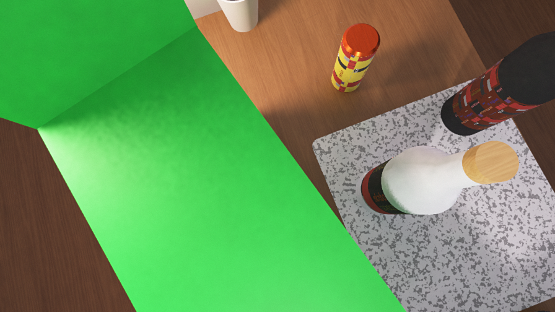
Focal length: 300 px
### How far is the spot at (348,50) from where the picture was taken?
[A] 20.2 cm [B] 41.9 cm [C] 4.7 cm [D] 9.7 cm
[B]

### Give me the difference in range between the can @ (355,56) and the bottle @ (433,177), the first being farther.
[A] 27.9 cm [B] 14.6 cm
[B]

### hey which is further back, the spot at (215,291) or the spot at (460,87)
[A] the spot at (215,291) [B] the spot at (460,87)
[B]

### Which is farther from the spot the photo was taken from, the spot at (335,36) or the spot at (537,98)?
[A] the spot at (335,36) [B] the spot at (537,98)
[A]

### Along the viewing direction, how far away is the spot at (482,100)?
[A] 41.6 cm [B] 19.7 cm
[A]

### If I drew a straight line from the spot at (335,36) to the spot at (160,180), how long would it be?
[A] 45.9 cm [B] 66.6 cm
[A]

